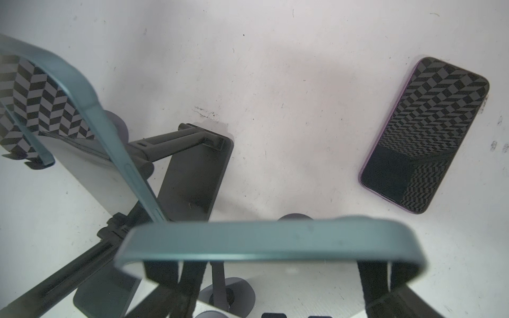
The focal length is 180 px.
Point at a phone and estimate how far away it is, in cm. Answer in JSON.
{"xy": [444, 93], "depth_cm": 18.5}
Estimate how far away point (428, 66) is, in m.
0.190
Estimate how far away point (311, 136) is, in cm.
21.1
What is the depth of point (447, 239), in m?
0.180
